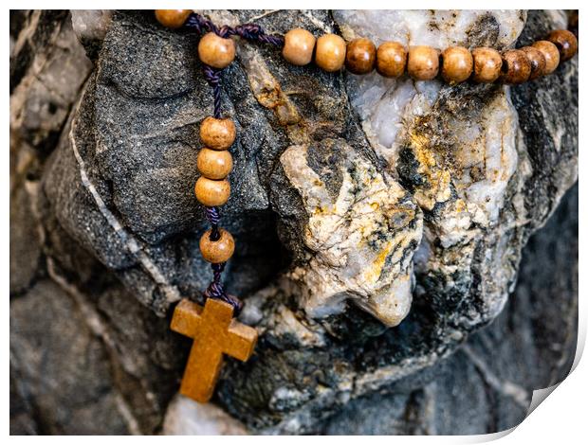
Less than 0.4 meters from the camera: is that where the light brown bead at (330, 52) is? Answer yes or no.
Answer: yes
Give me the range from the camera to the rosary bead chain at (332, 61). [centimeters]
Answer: Depth: 19.1 centimeters.
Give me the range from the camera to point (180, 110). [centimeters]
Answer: Approximately 19.7 centimeters.
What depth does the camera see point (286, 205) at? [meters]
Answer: About 0.200 meters from the camera.
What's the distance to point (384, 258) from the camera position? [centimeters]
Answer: I'd estimate 19.8 centimeters.
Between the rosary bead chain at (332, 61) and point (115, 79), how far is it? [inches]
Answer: About 1.8 inches apart.
